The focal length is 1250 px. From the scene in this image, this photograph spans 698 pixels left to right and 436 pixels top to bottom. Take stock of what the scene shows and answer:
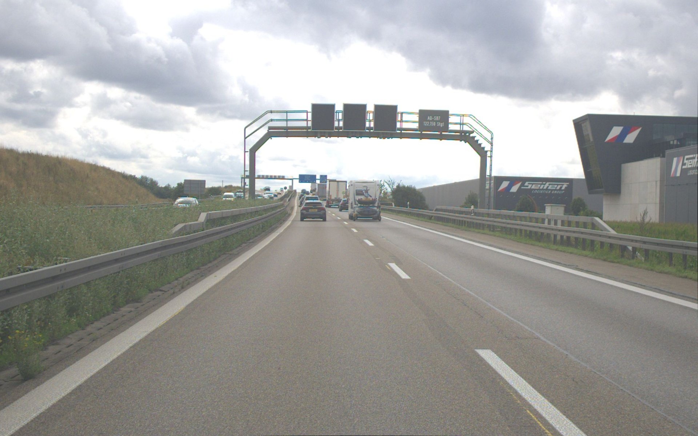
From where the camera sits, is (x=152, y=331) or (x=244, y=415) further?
(x=152, y=331)

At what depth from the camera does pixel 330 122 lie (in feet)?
239

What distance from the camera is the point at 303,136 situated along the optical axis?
7344 centimetres

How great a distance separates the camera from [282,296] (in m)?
20.0

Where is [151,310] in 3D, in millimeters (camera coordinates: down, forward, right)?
(1354, 17481, -2746)

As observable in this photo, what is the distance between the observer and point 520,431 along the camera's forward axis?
27.8 ft

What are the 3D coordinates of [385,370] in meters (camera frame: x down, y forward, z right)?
(1.43, 11.36, 0.36)

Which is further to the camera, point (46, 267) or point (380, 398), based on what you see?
point (46, 267)

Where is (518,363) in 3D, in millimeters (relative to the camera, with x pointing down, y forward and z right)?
(1448, 12075, 1666)

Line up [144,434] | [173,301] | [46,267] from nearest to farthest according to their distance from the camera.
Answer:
[144,434]
[46,267]
[173,301]

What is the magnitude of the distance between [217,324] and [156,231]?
7.86m

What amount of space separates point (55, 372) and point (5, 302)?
0.83 metres

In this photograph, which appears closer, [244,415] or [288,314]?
[244,415]

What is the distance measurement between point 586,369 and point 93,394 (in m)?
4.60

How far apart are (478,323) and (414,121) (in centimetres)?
5782

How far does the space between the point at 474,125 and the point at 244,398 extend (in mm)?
65326

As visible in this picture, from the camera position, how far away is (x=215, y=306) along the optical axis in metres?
18.2

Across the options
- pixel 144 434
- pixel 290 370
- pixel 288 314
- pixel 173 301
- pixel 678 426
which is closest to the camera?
pixel 144 434

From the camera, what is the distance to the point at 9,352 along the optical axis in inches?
447

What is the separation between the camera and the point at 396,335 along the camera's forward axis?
14515 mm

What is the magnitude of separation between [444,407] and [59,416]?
2838mm

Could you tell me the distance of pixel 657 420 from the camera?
29.3ft

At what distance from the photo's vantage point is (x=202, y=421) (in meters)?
8.71
